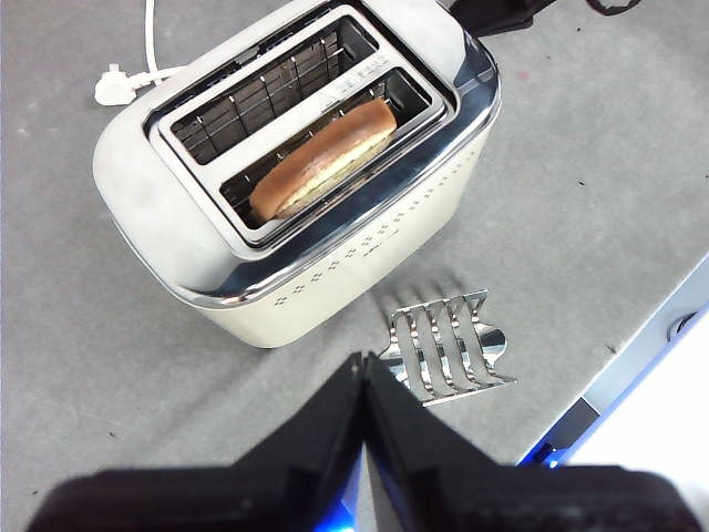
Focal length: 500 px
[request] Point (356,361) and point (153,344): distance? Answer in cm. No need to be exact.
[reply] Roughly 38 cm
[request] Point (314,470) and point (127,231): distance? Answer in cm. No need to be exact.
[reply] Roughly 26 cm
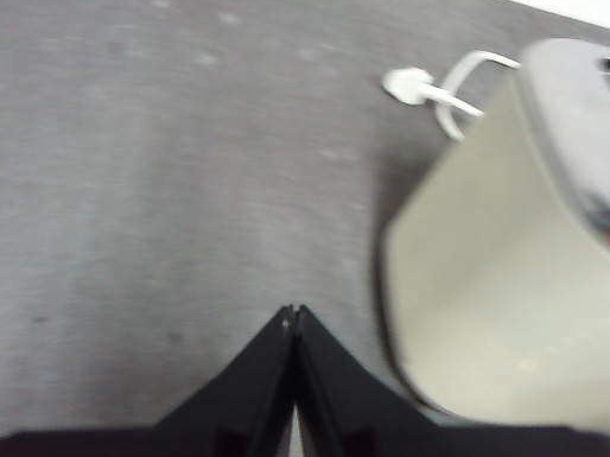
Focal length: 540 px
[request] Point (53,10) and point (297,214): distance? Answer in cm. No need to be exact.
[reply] Roughly 27 cm
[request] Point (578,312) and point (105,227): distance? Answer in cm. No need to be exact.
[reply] Roughly 27 cm
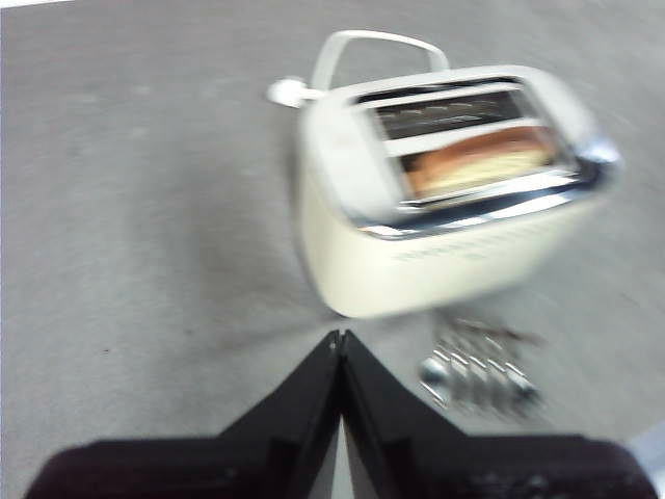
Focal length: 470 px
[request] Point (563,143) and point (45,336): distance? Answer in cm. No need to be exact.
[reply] Roughly 49 cm
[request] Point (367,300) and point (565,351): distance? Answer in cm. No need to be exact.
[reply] Roughly 23 cm
